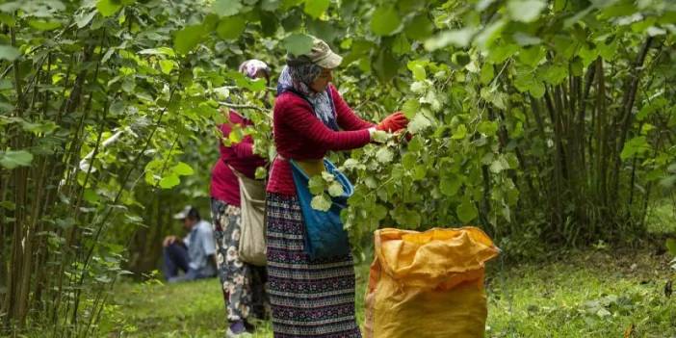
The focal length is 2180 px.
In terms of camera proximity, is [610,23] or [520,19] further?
[610,23]

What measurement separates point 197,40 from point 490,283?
9172 mm

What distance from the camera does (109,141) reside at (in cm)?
1035

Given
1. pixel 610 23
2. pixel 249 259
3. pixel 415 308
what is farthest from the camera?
pixel 249 259

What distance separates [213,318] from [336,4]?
19.6 ft

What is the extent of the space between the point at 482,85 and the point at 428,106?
0.61 meters

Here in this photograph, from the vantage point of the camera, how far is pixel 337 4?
11.4 meters

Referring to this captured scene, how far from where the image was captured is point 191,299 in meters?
21.6

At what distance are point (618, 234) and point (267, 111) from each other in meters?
4.19

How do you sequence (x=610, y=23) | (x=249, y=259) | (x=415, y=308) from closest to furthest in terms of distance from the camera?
1. (x=610, y=23)
2. (x=415, y=308)
3. (x=249, y=259)

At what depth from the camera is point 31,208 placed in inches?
376

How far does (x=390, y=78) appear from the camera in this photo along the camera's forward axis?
5.54 meters

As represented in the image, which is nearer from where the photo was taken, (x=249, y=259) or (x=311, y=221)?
(x=311, y=221)

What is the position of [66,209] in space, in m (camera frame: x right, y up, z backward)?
(-1.22, -0.18, -9.86)

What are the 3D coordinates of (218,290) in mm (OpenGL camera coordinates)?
(-1266, -1281, -23031)

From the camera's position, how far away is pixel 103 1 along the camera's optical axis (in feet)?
21.0

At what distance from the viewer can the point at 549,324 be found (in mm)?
10687

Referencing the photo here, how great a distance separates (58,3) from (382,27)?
1125mm

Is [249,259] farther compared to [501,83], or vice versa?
[249,259]

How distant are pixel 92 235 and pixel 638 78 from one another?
12.7 ft

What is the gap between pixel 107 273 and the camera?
1015cm

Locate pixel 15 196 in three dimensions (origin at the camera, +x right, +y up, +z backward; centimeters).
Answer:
(-137, -12, -927)

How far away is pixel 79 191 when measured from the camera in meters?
10.5
